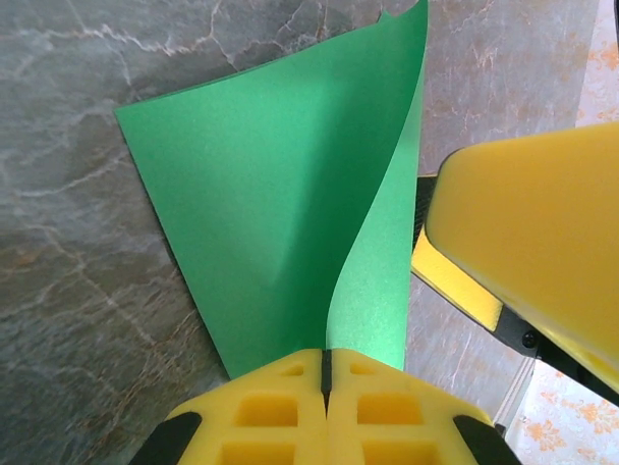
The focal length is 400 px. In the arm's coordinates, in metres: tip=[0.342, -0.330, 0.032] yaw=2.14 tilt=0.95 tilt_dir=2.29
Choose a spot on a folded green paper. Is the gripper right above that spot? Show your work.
Folded green paper: at (285, 211)
Spot straight below the gripper: (293, 354)
Error right in the picture ≈ 0.003 m
Error up in the picture ≈ 0.035 m
Picture right, in the arm's axes = (cos(yaw), sin(yaw)) = (cos(2.14), sin(2.14)) = (-0.539, 0.842)
Picture up, in the arm's axes = (-sin(yaw), cos(yaw)) = (-0.842, -0.539)
Move = error right × picture right + error up × picture up = 0.003 × (-0.539, 0.842) + 0.035 × (-0.842, -0.539) = (-0.031, -0.016) m
Target = tip + move = (0.342, -0.330) + (-0.031, -0.016) = (0.311, -0.346) m
Distance to move = √((-0.031)² + (-0.016)²) = 0.035 m
Lined up (within 0.02 m)? 0.035 ≥ 0.02, so no
